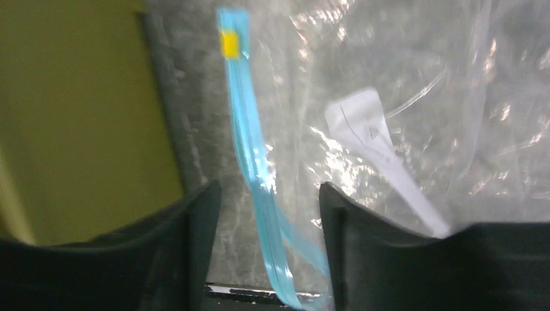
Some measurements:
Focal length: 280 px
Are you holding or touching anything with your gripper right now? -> Your jaws are open with the lower end of a blue strip between them, but it isn't clear that they're touching it.
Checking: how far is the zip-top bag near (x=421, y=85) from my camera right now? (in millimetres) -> about 214 mm
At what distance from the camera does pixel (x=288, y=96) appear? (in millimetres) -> about 257 mm
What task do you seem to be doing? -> Handling a clear plastic zip bag
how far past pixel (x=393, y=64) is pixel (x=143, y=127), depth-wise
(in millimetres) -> about 45 mm
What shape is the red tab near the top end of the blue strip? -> The tab is yellow, not red, and roughly square.
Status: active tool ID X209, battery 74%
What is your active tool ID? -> X209
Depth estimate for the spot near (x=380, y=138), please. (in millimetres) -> about 236 mm
